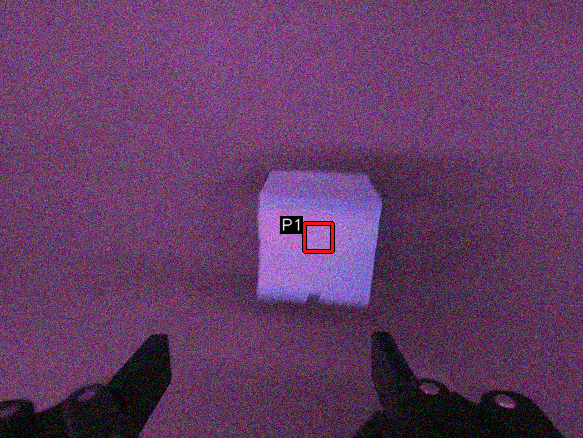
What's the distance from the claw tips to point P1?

About 5.9 centimetres.

